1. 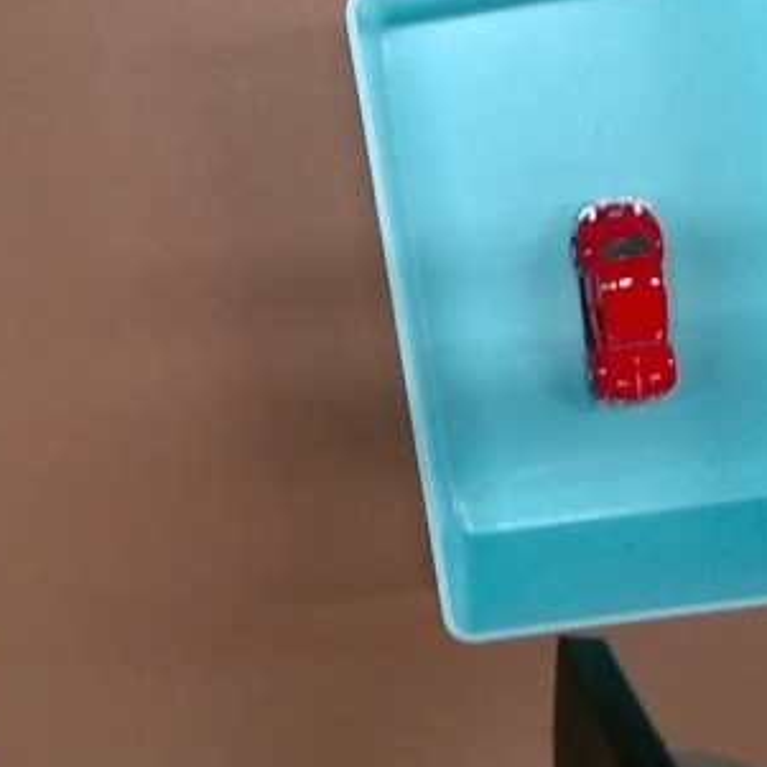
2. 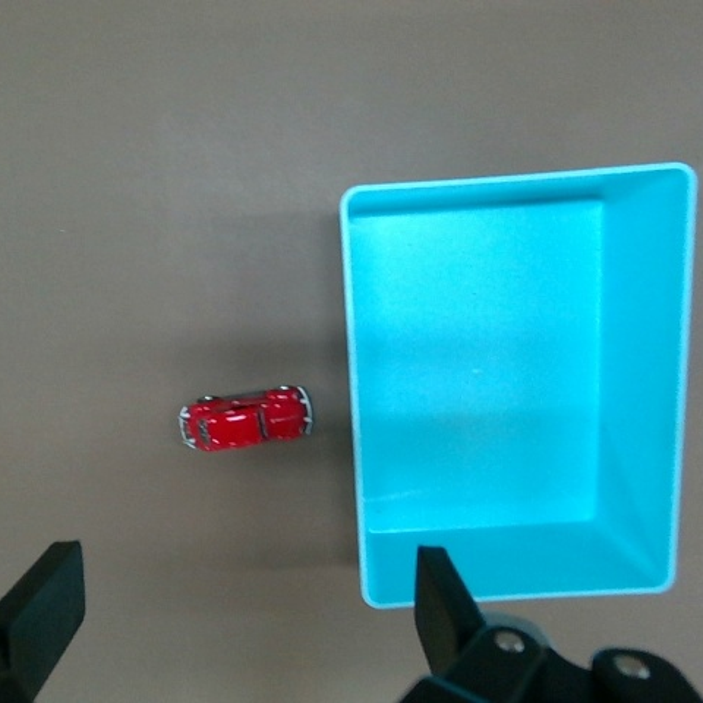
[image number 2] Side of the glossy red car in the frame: left.
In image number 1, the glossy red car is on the right.
